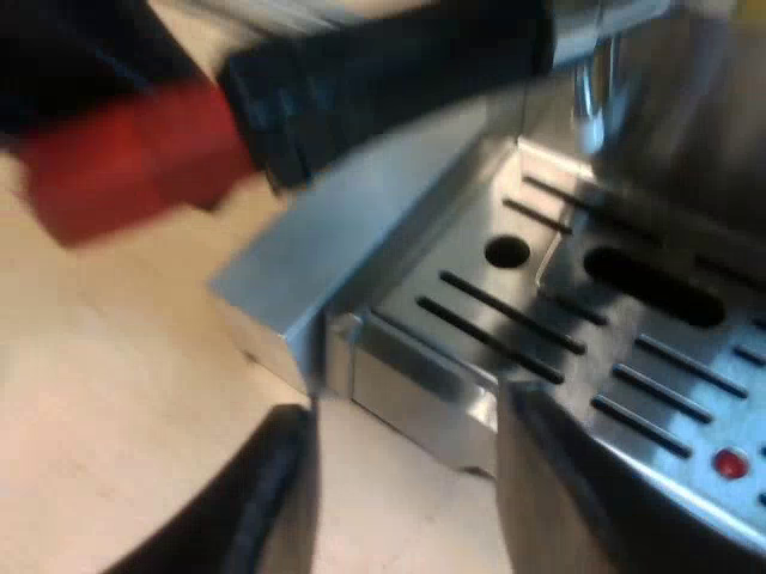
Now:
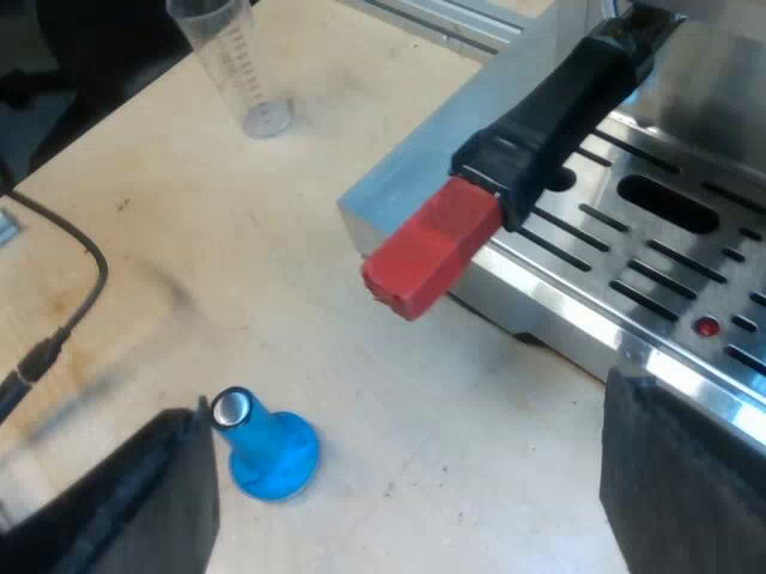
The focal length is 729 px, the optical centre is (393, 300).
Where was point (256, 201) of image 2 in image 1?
[101, 278]
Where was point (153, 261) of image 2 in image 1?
out of view
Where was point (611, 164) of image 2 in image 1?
[569, 231]
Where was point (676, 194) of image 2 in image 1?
[663, 273]
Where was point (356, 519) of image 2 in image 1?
out of view
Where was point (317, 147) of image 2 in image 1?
hidden
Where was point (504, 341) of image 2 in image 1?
[442, 472]
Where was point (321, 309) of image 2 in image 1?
[187, 429]
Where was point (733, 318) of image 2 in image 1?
[762, 449]
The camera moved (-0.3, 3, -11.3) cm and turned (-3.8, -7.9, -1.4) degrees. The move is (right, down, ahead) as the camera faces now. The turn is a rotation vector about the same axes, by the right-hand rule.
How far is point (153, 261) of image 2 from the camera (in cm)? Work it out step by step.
Match in image 1: out of view, so can't triangulate
Estimated depth ~ 52.0 cm
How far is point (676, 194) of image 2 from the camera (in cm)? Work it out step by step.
Match in image 1: (663, 273)
Lens distortion: small
Corrected for the turn = (663, 273) rotated by (3.8, 7.9, 1.4) degrees = (787, 229)
Shift in x = 787 - 676 = 111 px
Pixels from centre = 787 - 393 = 394 px
Depth = (focal length * move right - pixels from centre * move ahead) / shift = (729 * (-0.3) - 394 * (-11.3)) / 111 = (-218.7 - (-4452.2)) / 111 = 4233.5 / 111 = 38.1 cm
